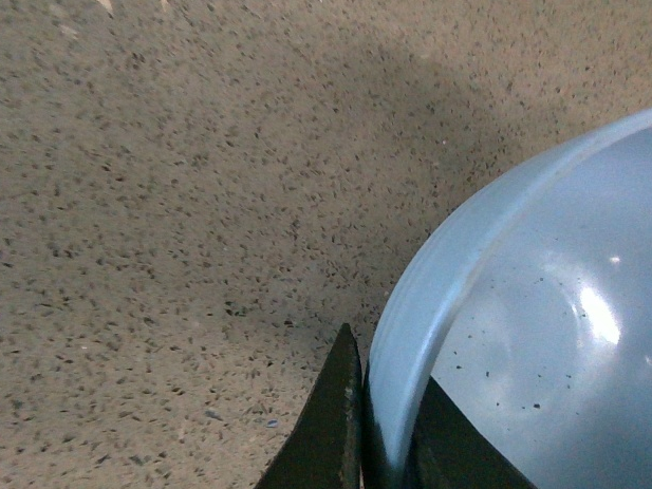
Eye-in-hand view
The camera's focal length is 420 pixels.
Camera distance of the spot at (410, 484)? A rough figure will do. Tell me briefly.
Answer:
The spot at (410, 484) appears at a camera distance of 7 centimeters.
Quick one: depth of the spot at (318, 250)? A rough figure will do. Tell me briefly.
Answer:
Relative to the camera, the spot at (318, 250) sits at a depth of 17 centimeters.
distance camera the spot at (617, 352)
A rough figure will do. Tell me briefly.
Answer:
The camera sees the spot at (617, 352) at a depth of 14 centimeters.
